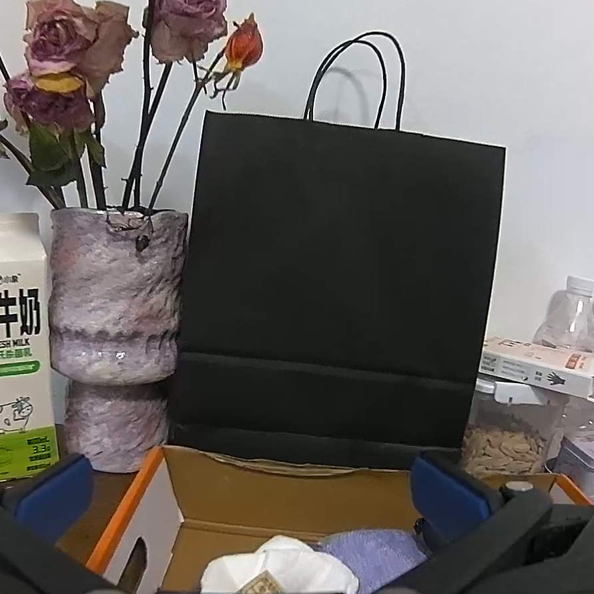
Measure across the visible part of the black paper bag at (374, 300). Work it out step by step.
True span: about 25.3 cm
Edge pixels: (183, 278), (487, 313)
Apparent span = sqrt((487 - 183)^2 + (313 - 278)^2) = 306 px
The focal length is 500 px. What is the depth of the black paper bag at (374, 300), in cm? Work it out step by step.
Depth = focal length * true span / apparent span = 500 * 25.3 / 306 = 41.3 cm
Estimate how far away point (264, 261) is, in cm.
39.7
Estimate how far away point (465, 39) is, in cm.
43.7
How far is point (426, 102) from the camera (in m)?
0.460
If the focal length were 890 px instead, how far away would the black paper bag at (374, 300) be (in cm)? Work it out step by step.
Depth = focal length * true span / apparent span = 890 * 25.3 / 306 = 73.6 cm
